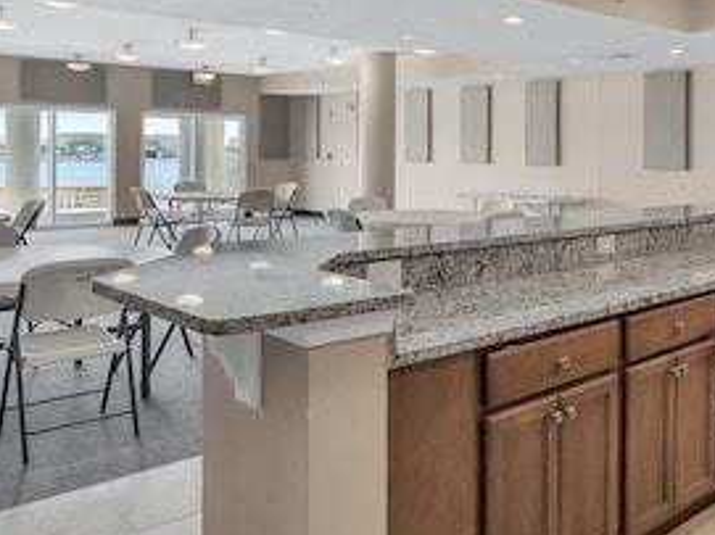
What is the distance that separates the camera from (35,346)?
4014 millimetres

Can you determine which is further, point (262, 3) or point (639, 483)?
point (262, 3)

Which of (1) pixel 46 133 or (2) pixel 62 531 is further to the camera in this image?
(1) pixel 46 133

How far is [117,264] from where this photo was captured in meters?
3.92

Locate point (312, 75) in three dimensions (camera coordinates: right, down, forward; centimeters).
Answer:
(-68, -321, 1376)

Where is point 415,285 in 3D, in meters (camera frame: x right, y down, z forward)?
(0.19, 0.05, 2.56)

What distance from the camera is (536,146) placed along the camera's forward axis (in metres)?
10.8

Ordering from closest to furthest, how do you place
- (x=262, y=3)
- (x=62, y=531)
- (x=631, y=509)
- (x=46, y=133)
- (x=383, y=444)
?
(x=383, y=444)
(x=631, y=509)
(x=62, y=531)
(x=262, y=3)
(x=46, y=133)

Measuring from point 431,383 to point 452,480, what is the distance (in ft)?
0.85

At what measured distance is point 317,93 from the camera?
49.5 feet

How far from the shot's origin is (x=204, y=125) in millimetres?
15617

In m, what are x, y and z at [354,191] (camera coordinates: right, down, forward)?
(0.02, -1.40, 15.03)

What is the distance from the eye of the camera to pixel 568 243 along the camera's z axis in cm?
303

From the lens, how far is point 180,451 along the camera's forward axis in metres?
3.87

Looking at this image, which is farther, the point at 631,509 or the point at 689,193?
the point at 689,193

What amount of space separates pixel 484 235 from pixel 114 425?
2.29m

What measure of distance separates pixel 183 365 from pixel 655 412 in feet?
11.1

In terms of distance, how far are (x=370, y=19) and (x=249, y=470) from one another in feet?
17.0

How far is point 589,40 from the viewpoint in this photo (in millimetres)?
7022

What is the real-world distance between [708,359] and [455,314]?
104 centimetres

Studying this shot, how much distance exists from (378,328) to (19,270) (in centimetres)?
293

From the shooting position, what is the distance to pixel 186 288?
1.90 m

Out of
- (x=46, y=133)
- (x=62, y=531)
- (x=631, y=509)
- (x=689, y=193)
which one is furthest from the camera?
(x=46, y=133)
